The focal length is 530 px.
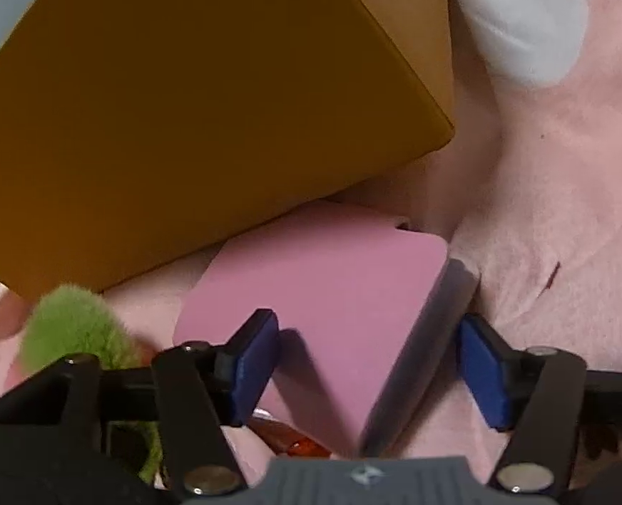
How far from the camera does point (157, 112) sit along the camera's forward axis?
6.61 inches

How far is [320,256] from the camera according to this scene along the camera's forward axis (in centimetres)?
16.0

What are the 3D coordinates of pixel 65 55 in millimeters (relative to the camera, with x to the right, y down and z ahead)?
(-81, -61, 152)

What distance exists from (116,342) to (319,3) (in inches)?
5.55

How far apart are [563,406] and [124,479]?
6.2 cm

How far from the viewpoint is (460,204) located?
177 mm

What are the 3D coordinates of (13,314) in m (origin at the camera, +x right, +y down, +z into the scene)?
(-0.214, 0.049, 0.340)

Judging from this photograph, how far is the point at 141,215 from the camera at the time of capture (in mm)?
216

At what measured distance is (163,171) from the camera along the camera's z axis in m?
0.192

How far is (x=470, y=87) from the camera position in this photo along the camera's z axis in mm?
224

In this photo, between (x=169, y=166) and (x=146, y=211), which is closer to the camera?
(x=169, y=166)

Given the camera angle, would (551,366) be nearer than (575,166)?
Yes

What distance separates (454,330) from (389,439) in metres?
0.032

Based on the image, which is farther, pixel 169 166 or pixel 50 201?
pixel 50 201

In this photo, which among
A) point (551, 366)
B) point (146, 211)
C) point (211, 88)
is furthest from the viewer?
point (146, 211)

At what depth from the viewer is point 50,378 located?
8.2 centimetres

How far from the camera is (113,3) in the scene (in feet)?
0.442

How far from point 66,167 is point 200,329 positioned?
8.6 cm

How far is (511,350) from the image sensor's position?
9.8cm

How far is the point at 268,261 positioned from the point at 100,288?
13.9 centimetres

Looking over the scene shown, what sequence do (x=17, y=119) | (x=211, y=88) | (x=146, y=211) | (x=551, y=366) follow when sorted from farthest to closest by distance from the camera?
(x=146, y=211) → (x=17, y=119) → (x=211, y=88) → (x=551, y=366)

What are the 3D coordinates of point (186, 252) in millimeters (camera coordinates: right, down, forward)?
(-56, 1, 235)

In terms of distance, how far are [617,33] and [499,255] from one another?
108mm
